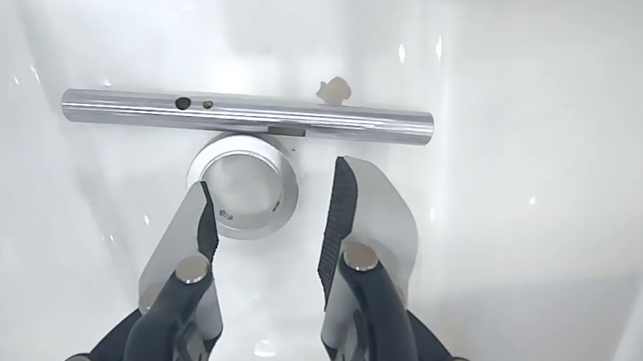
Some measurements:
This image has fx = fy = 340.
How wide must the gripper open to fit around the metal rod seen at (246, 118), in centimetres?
1.7 cm

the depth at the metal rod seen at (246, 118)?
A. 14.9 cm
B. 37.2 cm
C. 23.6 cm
A.

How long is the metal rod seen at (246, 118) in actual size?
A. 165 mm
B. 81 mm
A.

